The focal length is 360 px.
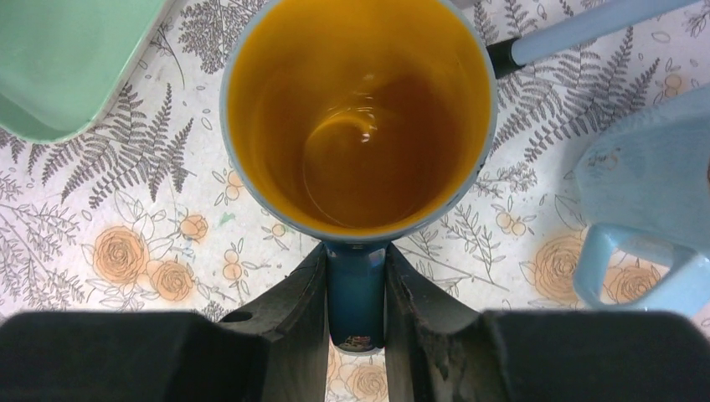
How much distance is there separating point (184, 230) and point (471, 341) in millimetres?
237

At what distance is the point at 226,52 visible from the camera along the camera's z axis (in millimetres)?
232

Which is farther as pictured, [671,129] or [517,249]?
[517,249]

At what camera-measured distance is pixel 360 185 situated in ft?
0.52

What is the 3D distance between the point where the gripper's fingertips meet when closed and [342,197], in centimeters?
2.5

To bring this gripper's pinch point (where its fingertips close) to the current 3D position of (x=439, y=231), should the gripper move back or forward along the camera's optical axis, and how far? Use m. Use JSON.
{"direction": "forward", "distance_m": 0.075}

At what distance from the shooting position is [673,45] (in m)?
0.21

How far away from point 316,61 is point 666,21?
0.704 ft

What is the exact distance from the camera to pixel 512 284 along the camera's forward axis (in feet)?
0.73

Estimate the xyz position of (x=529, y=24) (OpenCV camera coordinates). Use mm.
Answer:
(103, -108, 215)

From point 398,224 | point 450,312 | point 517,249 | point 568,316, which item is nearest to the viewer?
point 568,316

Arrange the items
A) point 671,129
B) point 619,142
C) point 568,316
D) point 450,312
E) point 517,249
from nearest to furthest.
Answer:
point 568,316 < point 450,312 < point 671,129 < point 619,142 < point 517,249

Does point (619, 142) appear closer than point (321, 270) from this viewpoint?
No

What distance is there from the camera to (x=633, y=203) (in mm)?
145

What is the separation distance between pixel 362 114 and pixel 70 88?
0.698 ft

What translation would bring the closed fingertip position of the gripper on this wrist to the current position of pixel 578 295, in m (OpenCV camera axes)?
(0.097, 0.021, 0.007)

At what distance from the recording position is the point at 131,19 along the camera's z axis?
233mm

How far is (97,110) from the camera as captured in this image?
0.724 ft

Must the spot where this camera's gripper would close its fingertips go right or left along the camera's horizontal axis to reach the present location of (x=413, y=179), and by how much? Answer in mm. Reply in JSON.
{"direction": "right", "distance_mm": 24}

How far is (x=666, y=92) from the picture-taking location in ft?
0.69

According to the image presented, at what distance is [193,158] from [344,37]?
0.494 ft

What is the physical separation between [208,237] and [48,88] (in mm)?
149

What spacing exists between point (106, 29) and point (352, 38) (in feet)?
0.66

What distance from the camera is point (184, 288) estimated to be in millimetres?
241

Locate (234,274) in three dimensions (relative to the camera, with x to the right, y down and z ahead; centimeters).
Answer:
(-8.2, 4.5, 23.7)

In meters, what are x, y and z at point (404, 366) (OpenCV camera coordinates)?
(0.010, 0.034, 0.075)

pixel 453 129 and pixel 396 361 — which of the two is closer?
pixel 396 361
